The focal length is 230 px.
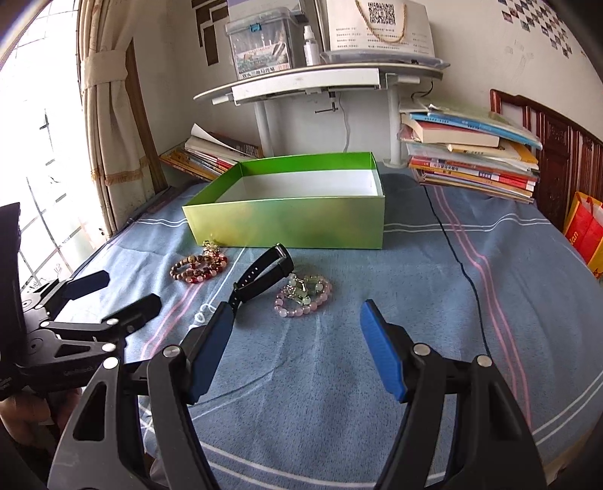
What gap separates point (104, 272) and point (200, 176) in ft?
1.584

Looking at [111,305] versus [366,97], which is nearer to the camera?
[111,305]

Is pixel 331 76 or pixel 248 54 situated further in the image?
pixel 248 54

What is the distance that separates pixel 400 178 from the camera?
0.431 meters

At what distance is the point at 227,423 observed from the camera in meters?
0.135

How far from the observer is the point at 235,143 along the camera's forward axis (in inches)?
24.68

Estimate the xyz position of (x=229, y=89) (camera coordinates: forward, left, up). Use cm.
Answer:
(33.4, 12.3, 27.7)

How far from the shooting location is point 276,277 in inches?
9.88

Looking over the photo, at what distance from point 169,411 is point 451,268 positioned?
0.941 ft

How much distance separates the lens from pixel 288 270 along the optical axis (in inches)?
10.13

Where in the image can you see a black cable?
(456, 257)

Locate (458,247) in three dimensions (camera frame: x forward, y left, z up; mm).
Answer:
(257, -215, -3)

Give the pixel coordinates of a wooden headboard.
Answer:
[557,158]

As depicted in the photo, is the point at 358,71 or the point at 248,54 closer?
the point at 358,71

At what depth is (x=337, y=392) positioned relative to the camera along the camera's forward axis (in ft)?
0.490

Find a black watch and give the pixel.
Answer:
[264,273]

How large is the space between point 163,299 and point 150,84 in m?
0.637

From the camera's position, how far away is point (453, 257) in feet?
0.806

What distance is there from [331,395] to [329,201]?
0.194 metres

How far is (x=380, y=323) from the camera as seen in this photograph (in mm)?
90

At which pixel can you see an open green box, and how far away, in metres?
(286, 222), 0.284 metres
